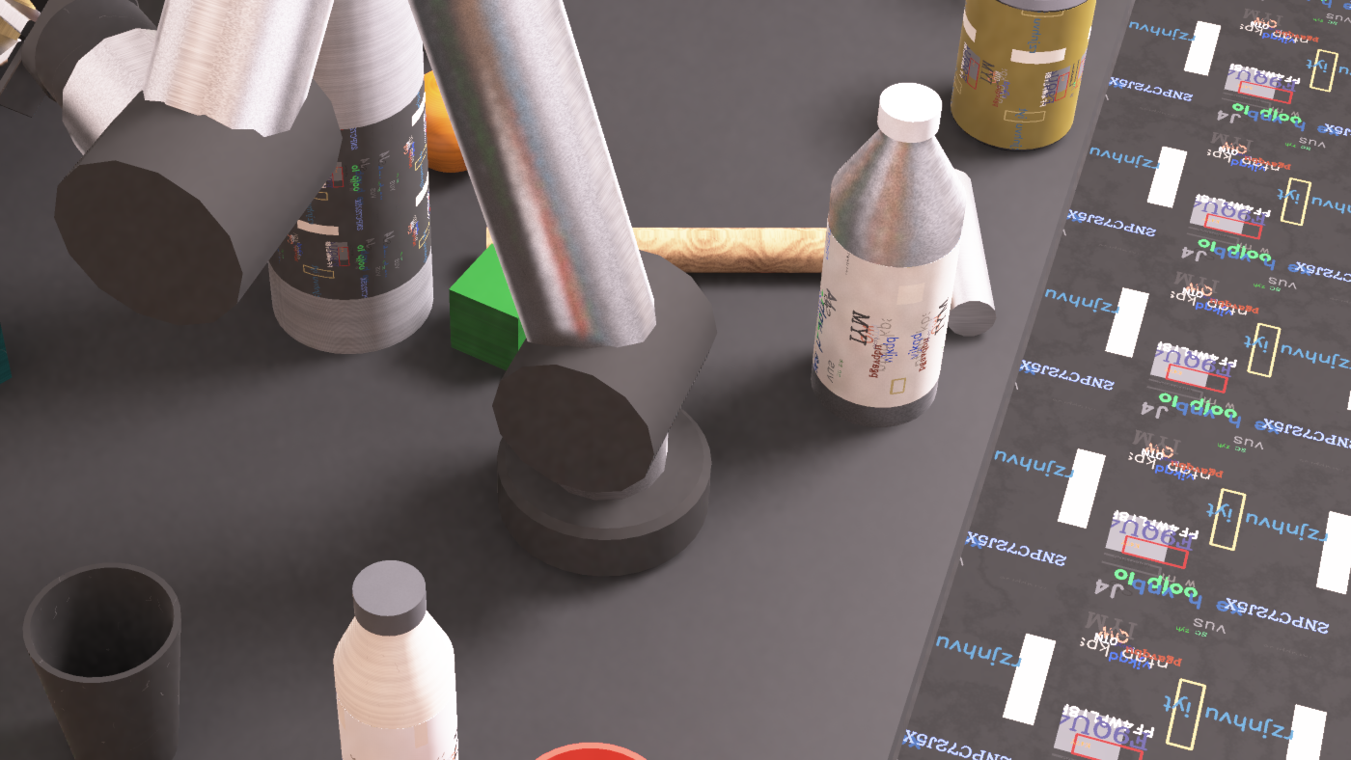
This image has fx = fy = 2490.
farther from camera (the cup @ (108, 641) vs the surface at (1089, 320)) ... The surface at (1089, 320)
farther from camera (the surface at (1045, 714) vs the bottle @ (395, 671)) ... The surface at (1045, 714)
farther from camera (the surface at (67, 690) vs the surface at (943, 137)) ... The surface at (943, 137)
lens-to-surface at (74, 15) distance ... 104.7 centimetres
the surface at (513, 654) distance to camera ... 119.8 centimetres
3D distance between the surface at (943, 137) and the bottle @ (395, 671) ... 59.3 centimetres
real distance the cup @ (108, 641) to the surface at (67, 690) ... 6.6 centimetres
the surface at (1045, 714) distance from the surface at (74, 15) ... 136.6 centimetres
